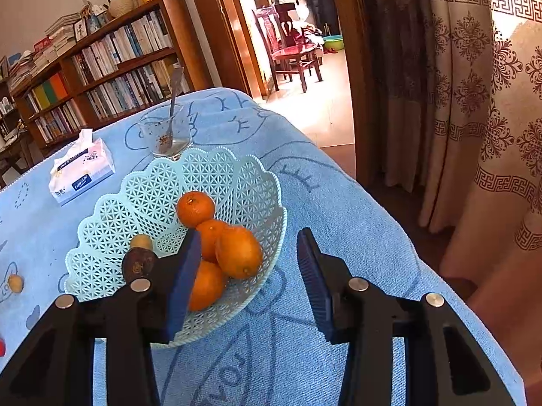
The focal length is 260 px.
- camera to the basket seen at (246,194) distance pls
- Around 25.5 cm
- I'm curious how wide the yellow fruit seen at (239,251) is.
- Around 3.4 cm
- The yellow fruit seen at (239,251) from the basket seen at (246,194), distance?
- Around 8.1 cm
